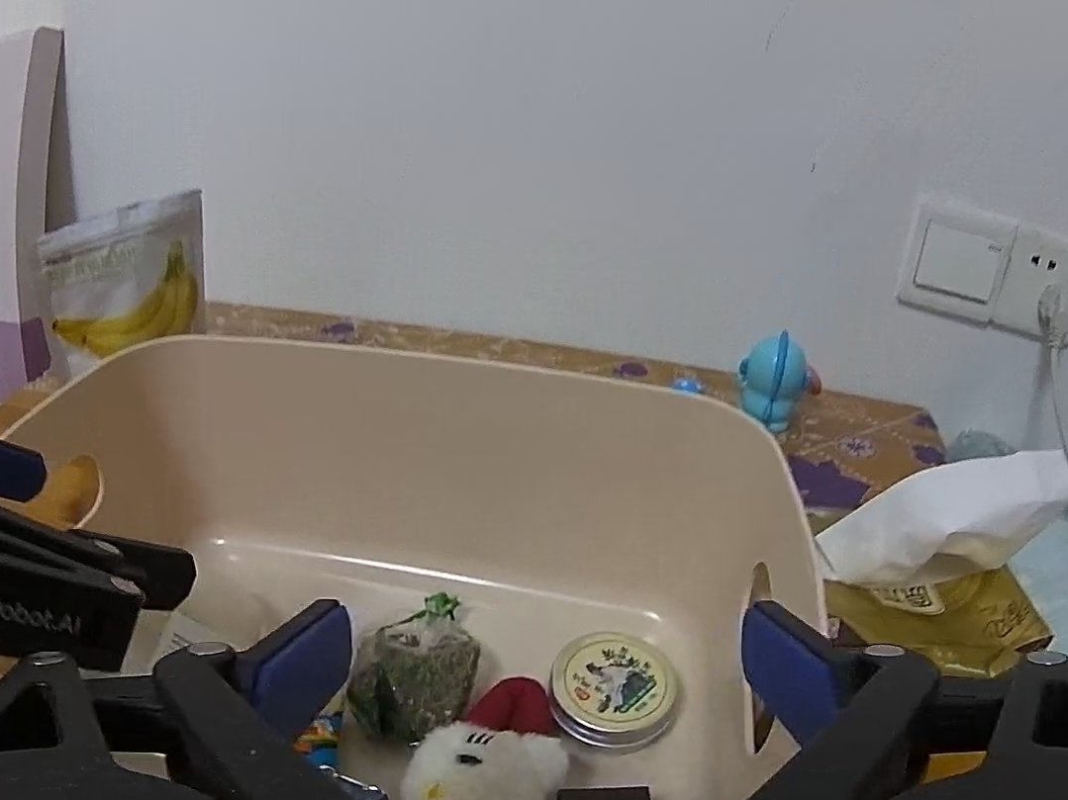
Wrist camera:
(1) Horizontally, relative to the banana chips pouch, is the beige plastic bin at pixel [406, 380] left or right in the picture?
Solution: right
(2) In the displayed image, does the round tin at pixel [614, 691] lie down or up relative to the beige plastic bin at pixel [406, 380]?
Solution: down
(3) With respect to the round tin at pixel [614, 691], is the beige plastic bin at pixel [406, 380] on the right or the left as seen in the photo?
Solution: left
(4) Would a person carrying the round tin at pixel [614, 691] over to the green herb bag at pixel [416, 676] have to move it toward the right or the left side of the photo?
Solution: left
